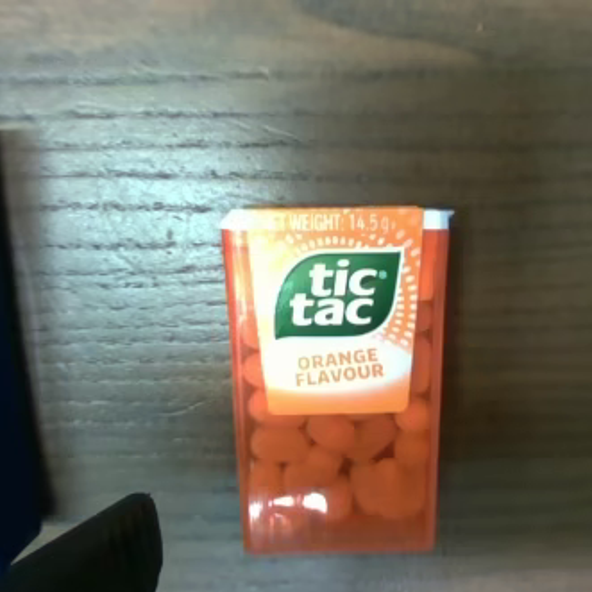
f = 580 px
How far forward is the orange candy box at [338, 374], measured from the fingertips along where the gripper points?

1.3 centimetres

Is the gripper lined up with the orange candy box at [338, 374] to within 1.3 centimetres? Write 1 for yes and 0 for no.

0

